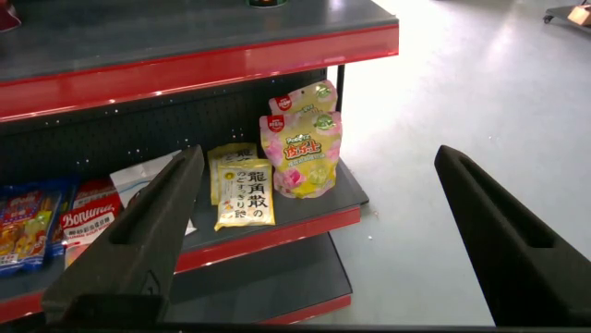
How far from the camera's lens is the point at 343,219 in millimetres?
734

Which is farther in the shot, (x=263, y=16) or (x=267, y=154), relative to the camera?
(x=267, y=154)

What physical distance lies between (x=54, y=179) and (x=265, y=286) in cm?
67.4

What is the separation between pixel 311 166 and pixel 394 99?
5.075ft

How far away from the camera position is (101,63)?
33.3 cm

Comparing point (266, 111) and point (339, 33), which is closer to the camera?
point (339, 33)

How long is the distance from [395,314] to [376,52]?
1038mm

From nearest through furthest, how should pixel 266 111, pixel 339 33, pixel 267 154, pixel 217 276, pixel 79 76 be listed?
1. pixel 79 76
2. pixel 339 33
3. pixel 267 154
4. pixel 266 111
5. pixel 217 276

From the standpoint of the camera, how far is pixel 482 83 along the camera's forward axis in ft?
7.065

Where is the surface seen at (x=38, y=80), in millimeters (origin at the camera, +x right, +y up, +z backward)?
(-273, 91, -320)

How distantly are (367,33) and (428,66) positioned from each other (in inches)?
85.90

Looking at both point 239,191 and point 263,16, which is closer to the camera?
point 263,16

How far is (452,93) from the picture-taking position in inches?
81.51

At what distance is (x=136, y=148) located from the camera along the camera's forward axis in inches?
31.00

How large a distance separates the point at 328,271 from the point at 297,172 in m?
0.517

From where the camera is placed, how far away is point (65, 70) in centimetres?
32.4

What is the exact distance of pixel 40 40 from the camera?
393 mm

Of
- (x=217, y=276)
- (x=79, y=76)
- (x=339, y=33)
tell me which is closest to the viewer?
(x=79, y=76)

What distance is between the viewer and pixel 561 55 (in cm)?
240.8

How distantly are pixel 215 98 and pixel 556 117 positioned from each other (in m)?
2.197

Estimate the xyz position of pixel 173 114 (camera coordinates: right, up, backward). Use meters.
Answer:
(-0.306, 0.131, -0.756)

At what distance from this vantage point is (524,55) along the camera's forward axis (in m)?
2.402

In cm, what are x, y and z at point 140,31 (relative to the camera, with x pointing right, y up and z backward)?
(-20.6, 17.9, -40.0)
